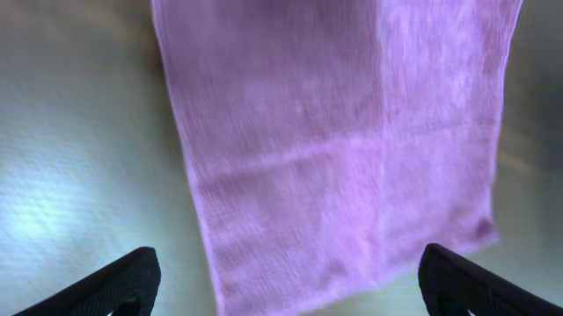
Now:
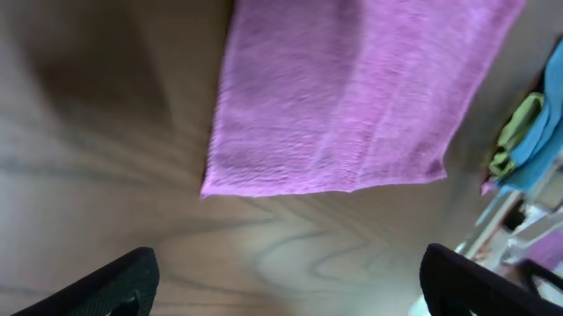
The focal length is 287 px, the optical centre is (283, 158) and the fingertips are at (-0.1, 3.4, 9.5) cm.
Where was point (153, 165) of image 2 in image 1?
out of view
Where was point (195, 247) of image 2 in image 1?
out of view
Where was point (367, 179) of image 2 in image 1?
[396, 268]
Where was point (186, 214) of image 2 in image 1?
out of view
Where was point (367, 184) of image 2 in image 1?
[399, 273]
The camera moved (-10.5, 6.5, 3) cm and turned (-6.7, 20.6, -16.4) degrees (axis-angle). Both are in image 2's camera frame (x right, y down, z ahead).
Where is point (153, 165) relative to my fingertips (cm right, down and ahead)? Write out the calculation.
Match in image 1: out of view, so can't triangulate
Depth by eye ≈ 14.1 cm
Right of the camera = (x - centre x) * depth / focal length = (153 - 283) * 14.1 / 287 = -6.4 cm
Down from the camera = (y - centre y) * depth / focal length = (165 - 158) * 14.1 / 287 = 0.3 cm
From the fingertips = (right, down, depth) - fingertips = (-6.4, 0.3, 14.1) - (-0.1, 3.4, 9.5) = (-6.3, -3.1, 4.6) cm
Between the fingers? no
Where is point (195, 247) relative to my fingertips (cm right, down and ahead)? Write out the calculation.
Match in image 1: out of view, so can't triangulate
Depth by eye ≈ 18.7 cm
Right of the camera = (x - centre x) * depth / focal length = (195 - 283) * 18.7 / 287 = -5.7 cm
Down from the camera = (y - centre y) * depth / focal length = (247 - 158) * 18.7 / 287 = 5.8 cm
From the fingertips = (right, down, depth) - fingertips = (-5.7, 5.8, 18.7) - (-0.1, 3.4, 9.5) = (-5.6, 2.4, 9.2) cm
Between the fingers? no
